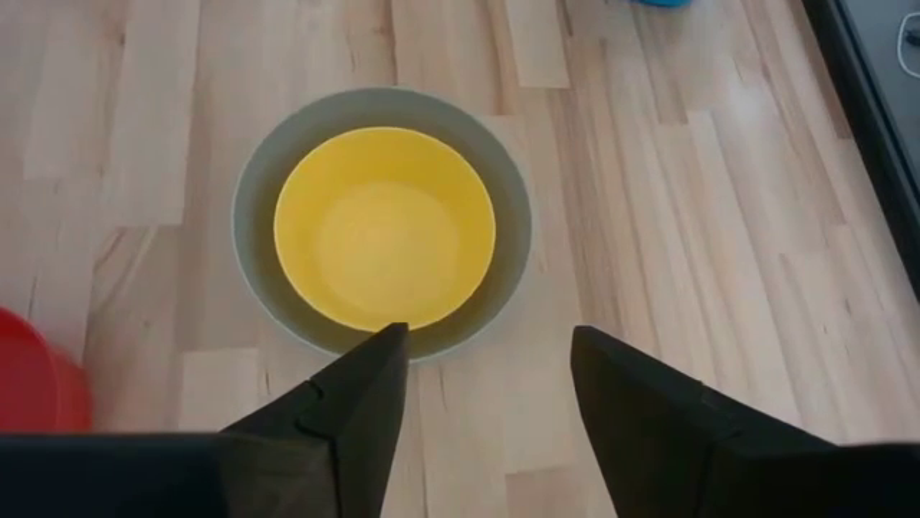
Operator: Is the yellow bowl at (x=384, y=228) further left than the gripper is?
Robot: Yes
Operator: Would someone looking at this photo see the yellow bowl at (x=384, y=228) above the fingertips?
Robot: Yes.
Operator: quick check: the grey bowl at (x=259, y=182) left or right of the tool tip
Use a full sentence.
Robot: Measured against the claw, the grey bowl at (x=259, y=182) lies left.
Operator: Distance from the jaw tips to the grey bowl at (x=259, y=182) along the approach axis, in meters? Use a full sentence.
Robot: The grey bowl at (x=259, y=182) lies ahead of the gripper tips, along the gripper axis, by 0.160 m.
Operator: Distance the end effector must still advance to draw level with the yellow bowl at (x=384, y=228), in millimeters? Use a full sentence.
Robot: The fingertips would draw level with the yellow bowl at (x=384, y=228) after a forward move of 189 mm.
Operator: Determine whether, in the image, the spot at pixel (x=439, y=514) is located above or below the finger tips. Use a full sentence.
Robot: In the image, the spot at pixel (x=439, y=514) is below the finger tips.
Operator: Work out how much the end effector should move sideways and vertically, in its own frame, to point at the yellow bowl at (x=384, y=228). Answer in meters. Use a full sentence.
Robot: Move the gripper 0.056 m to the left and 0.028 m down.
